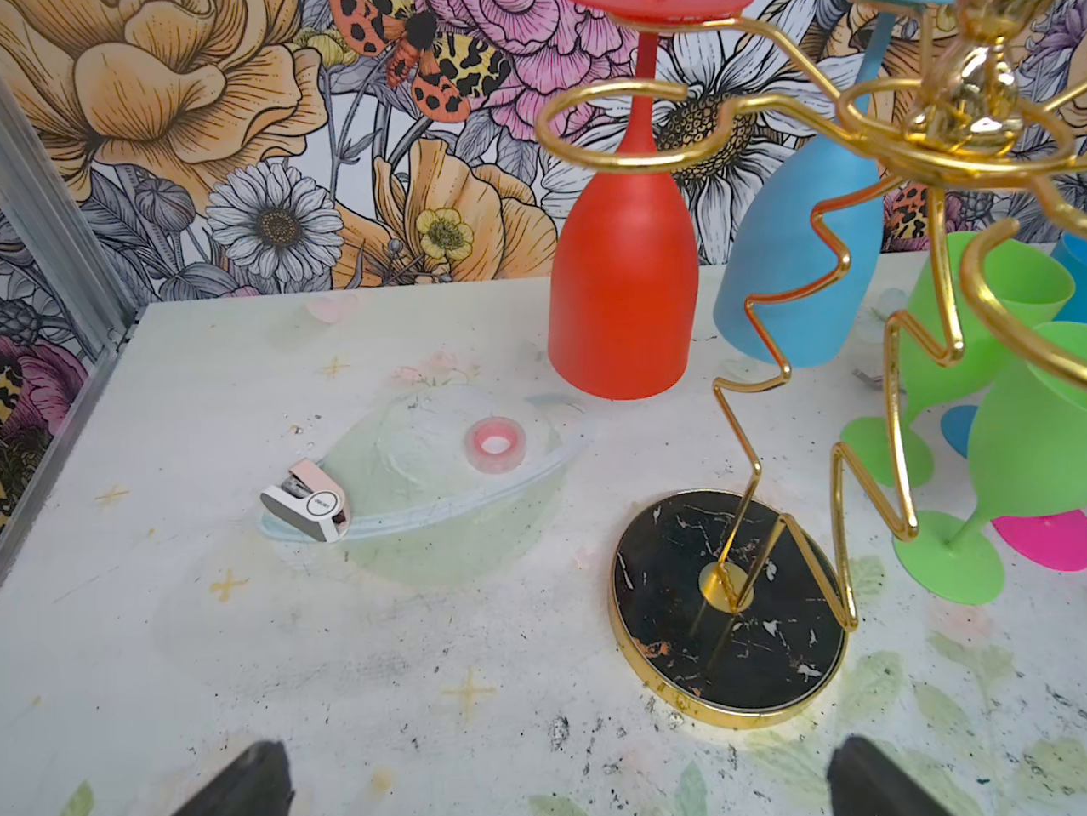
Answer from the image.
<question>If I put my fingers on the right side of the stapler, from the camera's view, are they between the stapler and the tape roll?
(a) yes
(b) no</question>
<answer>(a) yes</answer>
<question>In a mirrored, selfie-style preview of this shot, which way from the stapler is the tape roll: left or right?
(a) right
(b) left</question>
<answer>(b) left</answer>
